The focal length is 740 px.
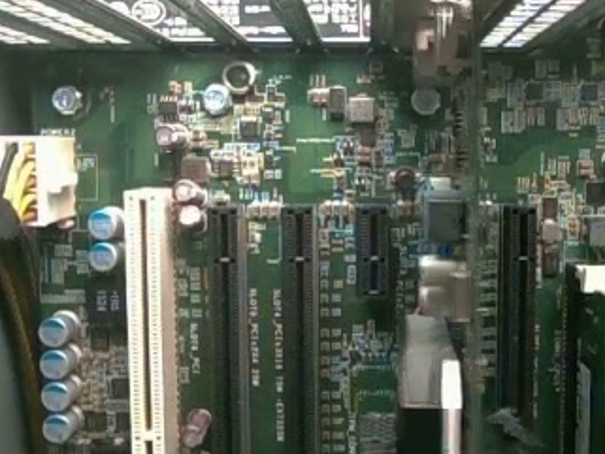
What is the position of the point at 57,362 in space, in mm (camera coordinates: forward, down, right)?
(216, 37, -67)

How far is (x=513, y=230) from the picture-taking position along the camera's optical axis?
0.201 meters

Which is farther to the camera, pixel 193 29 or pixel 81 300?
pixel 81 300

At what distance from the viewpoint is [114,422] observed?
223mm

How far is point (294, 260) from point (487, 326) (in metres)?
0.058

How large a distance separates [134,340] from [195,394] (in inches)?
1.01

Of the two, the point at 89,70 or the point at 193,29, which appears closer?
the point at 193,29

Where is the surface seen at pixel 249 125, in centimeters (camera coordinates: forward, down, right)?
(21.1, -2.9, -1.4)

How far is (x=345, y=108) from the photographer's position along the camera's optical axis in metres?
0.209

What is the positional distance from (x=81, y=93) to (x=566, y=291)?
148 millimetres

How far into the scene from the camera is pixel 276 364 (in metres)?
0.217

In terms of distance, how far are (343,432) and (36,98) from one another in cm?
12.8

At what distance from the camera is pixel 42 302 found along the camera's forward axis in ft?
0.727

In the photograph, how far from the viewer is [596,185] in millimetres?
203

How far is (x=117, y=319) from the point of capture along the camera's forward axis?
0.218m

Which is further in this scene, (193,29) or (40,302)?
(40,302)

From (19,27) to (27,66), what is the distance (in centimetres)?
3.9

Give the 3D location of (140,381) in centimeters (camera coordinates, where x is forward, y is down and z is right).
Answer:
(20.9, 4.2, -4.3)

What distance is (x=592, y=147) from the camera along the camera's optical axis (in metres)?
0.203

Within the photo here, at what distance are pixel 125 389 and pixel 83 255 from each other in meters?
0.040

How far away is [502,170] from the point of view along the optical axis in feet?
0.677
